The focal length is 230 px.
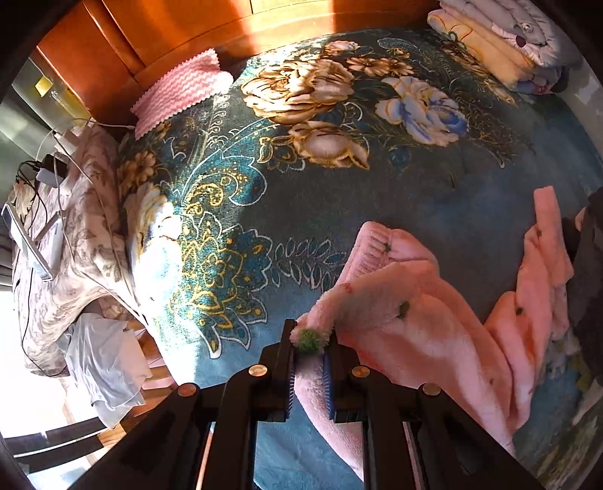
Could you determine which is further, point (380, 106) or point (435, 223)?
point (380, 106)

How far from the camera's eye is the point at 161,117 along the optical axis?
350mm

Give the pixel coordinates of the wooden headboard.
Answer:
[181, 34]

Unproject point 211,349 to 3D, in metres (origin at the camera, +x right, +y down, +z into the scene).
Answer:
(-0.116, 0.107, 0.258)

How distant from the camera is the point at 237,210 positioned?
29.5 cm

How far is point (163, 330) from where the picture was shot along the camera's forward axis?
0.885ft

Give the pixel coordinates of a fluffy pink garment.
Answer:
(426,320)

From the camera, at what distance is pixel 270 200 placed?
29.5 cm

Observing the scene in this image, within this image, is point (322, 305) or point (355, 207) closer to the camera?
point (322, 305)

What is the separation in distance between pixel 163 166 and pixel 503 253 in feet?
1.902

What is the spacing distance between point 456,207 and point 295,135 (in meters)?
0.266

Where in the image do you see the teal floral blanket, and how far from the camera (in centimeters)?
[286, 196], 29.5 centimeters

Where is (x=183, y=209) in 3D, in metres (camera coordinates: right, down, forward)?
(-0.179, -0.082, 0.302)

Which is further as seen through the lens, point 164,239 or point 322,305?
point 164,239

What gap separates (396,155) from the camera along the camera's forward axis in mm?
301

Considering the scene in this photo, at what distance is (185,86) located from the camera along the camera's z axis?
0.335 meters

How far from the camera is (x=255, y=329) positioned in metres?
0.259

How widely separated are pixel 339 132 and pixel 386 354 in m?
0.320

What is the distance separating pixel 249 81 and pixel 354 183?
0.331m

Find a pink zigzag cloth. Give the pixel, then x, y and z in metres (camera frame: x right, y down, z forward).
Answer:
[181, 90], at (-0.265, -0.374, 0.337)

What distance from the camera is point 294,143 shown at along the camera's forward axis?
0.314 m
